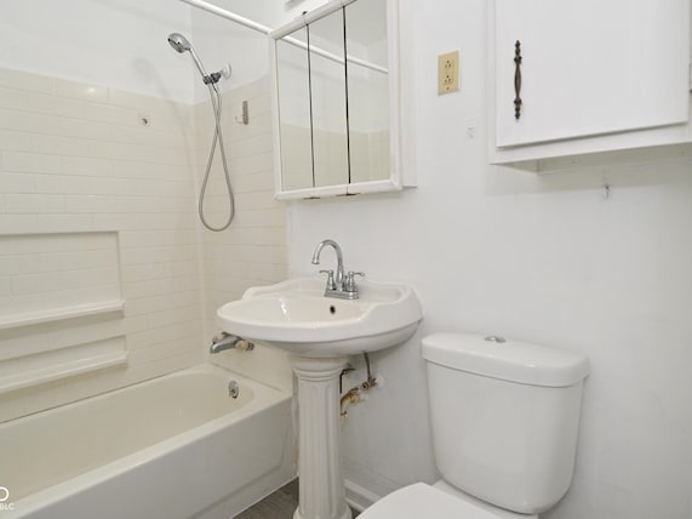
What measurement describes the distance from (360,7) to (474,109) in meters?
0.58

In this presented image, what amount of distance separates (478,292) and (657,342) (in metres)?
0.45

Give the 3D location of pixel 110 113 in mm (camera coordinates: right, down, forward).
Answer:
(-1098, -682, 1964)

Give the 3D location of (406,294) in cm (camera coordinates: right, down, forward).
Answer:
(20, 11, 136)

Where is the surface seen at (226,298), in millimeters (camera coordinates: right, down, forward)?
(-631, 207, 2208)

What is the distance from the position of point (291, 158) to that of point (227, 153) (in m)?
0.54

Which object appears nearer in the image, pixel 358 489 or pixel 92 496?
pixel 92 496

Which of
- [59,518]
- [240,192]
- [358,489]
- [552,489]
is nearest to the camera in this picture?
[552,489]

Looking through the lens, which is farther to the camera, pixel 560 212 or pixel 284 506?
pixel 284 506

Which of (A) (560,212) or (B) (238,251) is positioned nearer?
(A) (560,212)

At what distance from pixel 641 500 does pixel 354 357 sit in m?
0.94

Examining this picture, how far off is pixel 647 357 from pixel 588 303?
174mm

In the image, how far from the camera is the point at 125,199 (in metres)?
2.02

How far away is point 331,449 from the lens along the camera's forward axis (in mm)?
1447

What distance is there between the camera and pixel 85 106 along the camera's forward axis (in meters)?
1.89

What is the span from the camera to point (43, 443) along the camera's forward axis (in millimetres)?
1749

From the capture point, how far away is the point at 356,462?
1.69 metres

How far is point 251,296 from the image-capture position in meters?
1.56

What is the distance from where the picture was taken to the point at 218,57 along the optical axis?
210cm

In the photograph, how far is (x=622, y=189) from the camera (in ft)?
3.30

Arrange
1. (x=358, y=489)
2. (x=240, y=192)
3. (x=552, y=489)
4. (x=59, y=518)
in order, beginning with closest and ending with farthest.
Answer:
(x=552, y=489), (x=59, y=518), (x=358, y=489), (x=240, y=192)

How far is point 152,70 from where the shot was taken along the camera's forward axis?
211 centimetres

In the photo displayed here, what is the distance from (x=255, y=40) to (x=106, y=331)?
1520 mm
